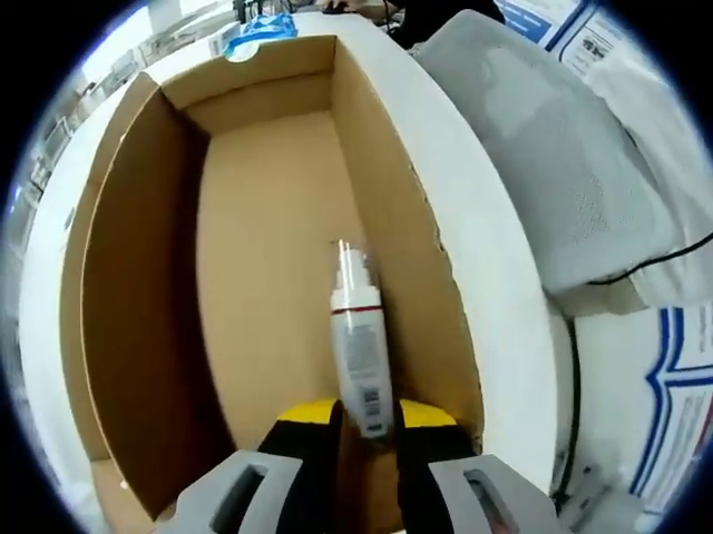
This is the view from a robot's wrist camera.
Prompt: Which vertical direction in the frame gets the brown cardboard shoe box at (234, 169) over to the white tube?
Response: down

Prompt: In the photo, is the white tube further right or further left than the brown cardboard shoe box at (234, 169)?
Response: right

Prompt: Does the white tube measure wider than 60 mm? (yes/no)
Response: no

